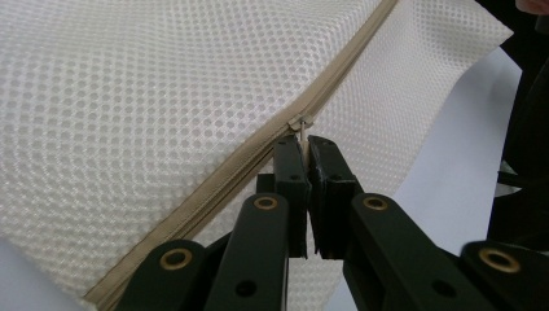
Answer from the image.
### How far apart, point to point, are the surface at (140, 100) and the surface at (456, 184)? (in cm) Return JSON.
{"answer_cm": 24.2}

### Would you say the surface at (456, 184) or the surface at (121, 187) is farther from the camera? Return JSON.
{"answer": "surface at (456, 184)"}

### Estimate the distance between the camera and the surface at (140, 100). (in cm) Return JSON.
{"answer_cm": 11.4}

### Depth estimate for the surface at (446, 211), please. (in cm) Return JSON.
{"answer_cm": 21.6}

